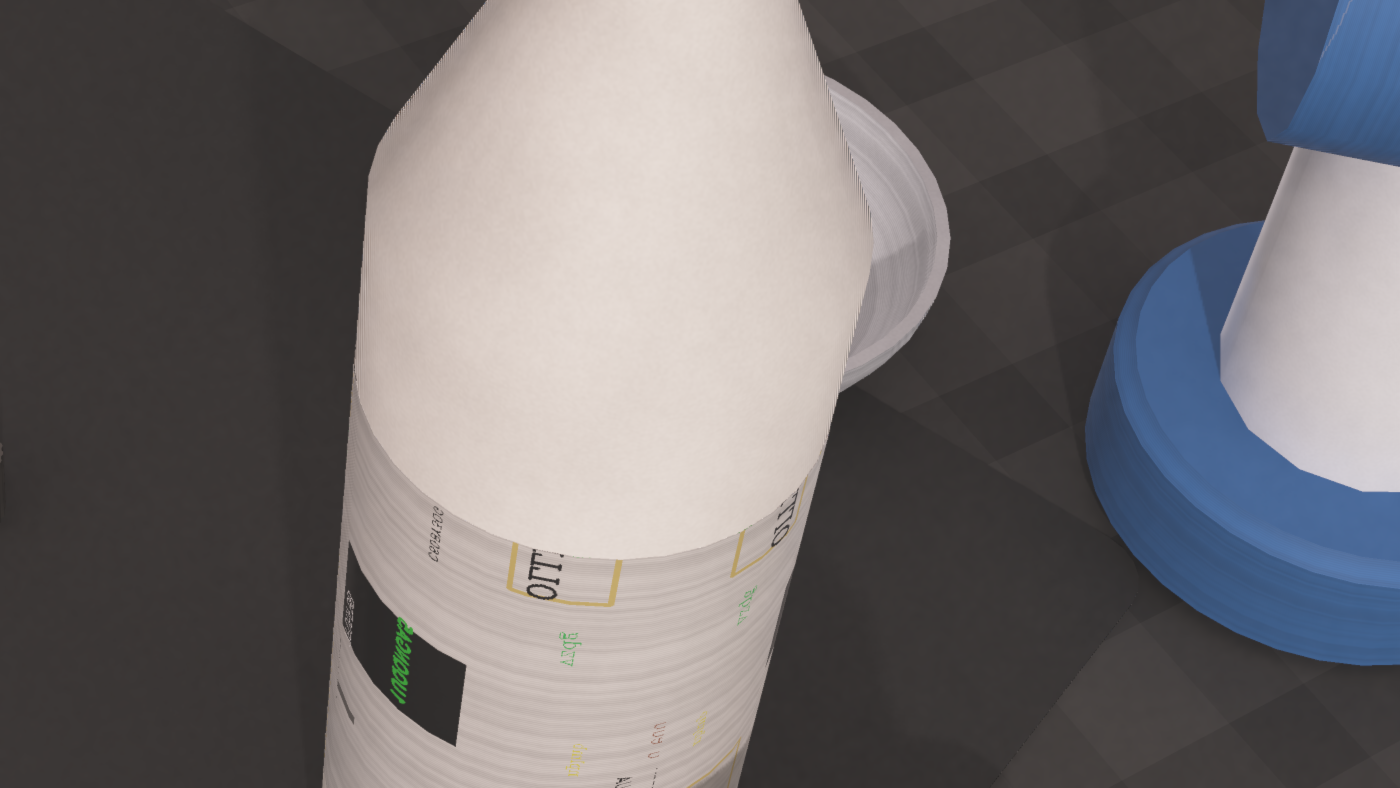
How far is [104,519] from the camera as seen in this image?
2.072 feet

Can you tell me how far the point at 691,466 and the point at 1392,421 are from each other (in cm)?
23.3

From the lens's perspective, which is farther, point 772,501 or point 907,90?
point 907,90

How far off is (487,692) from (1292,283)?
0.720 ft

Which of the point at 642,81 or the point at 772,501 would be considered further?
the point at 772,501

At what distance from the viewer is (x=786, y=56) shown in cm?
41.4

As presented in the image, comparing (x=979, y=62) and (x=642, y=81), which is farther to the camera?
(x=979, y=62)

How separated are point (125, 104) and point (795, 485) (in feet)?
0.99

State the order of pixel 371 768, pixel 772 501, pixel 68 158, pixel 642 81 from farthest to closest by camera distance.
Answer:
pixel 68 158
pixel 371 768
pixel 772 501
pixel 642 81

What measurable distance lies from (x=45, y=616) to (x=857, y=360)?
0.586 feet

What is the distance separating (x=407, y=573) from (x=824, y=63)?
31.7 centimetres

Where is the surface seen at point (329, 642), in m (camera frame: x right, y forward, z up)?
(-0.076, 0.619, -0.051)

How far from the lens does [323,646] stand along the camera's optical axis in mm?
618

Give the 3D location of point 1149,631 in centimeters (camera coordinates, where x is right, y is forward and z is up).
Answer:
(9.7, 65.1, -5.1)

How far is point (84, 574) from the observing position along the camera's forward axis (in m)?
0.62

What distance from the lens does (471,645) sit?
47.3cm

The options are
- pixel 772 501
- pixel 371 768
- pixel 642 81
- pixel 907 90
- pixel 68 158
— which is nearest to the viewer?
pixel 642 81

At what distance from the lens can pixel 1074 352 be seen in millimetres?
703

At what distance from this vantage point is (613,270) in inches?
16.37

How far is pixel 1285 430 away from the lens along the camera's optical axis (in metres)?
0.64

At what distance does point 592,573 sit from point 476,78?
8.0cm

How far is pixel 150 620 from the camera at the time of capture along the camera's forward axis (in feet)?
2.02

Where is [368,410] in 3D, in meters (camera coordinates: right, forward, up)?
(-0.051, 0.461, -0.003)
